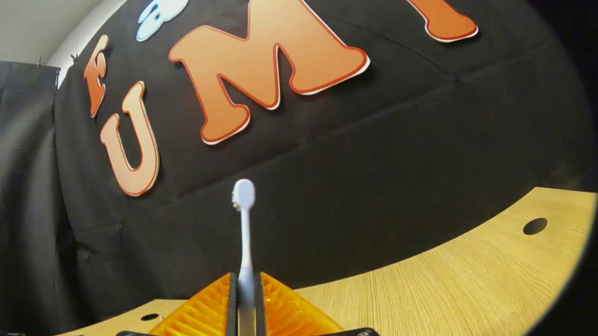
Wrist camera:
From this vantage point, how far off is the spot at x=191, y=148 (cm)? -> Relative to the camera, the spot at x=191, y=148 sits at a depth of 49.8 cm.
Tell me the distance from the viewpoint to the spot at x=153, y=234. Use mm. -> The spot at x=153, y=234 has a depth from the camera of 565 mm.
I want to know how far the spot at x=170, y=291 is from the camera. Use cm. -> The spot at x=170, y=291 lies at roughly 56.5 cm from the camera.
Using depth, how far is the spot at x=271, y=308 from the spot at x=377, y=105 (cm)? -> Measured in 3D, the distance from the spot at x=271, y=308 to the spot at x=377, y=105 is 37.4 cm.
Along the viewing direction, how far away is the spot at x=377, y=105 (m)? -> Relative to the camera, the spot at x=377, y=105 sits at a depth of 0.380 m.
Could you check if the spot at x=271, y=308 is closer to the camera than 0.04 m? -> No
